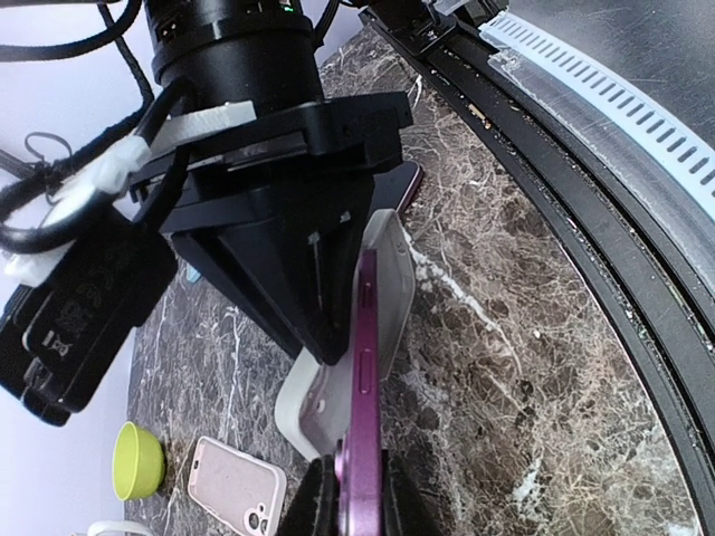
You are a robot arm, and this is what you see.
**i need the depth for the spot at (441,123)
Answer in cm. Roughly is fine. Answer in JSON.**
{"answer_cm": 34}

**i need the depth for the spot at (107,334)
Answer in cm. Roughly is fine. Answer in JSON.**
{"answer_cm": 7}

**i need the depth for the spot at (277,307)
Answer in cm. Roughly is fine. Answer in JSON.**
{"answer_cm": 13}

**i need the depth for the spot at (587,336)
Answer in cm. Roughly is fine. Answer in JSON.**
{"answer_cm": 19}

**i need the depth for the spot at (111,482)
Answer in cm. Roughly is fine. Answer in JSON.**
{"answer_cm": 51}

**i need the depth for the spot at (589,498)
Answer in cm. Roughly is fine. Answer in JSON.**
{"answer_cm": 15}

